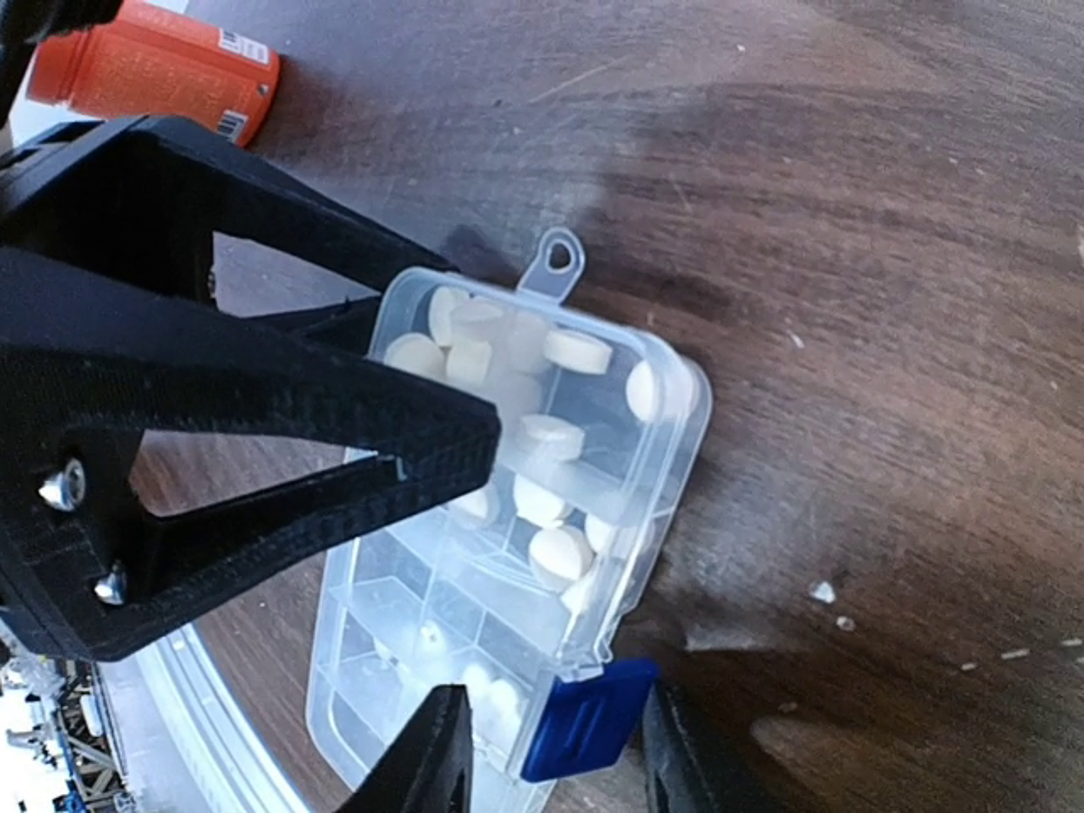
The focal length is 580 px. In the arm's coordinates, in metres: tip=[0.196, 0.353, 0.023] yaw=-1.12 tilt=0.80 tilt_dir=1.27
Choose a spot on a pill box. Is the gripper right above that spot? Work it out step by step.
Pill box: pixel (498, 602)
Going straight down, the gripper lands at: (559, 709)
Error right in the picture: about -0.015 m
Error up in the picture: about 0.018 m
Picture right, in the arm's axes = (cos(yaw), sin(yaw)) = (cos(-1.12), sin(-1.12)) = (0.436, -0.900)
Picture up, in the arm's axes = (-sin(yaw), cos(yaw)) = (0.900, 0.436)
Move = error right * picture right + error up * picture up = -0.015 * (0.436, -0.900) + 0.018 * (0.900, 0.436) = (0.010, 0.021) m
New position = tip + move = (0.196, 0.353) + (0.010, 0.021) = (0.206, 0.374) m
Distance to move = sqrt(0.010^2 + 0.021^2) = 0.023 m
Lined up (within 0.02 m)? 0.023 >= 0.02, so no
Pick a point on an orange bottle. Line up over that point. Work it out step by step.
Orange bottle: pixel (156, 60)
Going straight down, the gripper lands at: (559, 709)
Error right in the picture: about -0.148 m
Error up in the picture: about 0.195 m
Picture right, in the arm's axes = (cos(yaw), sin(yaw)) = (cos(-1.12), sin(-1.12)) = (0.436, -0.900)
Picture up, in the arm's axes = (-sin(yaw), cos(yaw)) = (0.900, 0.436)
Move = error right * picture right + error up * picture up = -0.148 * (0.436, -0.900) + 0.195 * (0.900, 0.436) = (0.111, 0.218) m
New position = tip + move = (0.196, 0.353) + (0.111, 0.218) = (0.307, 0.571) m
Distance to move = sqrt(0.111^2 + 0.218^2) = 0.245 m
Lined up before moving (within 0.02 m)? 0.245 >= 0.02, so no
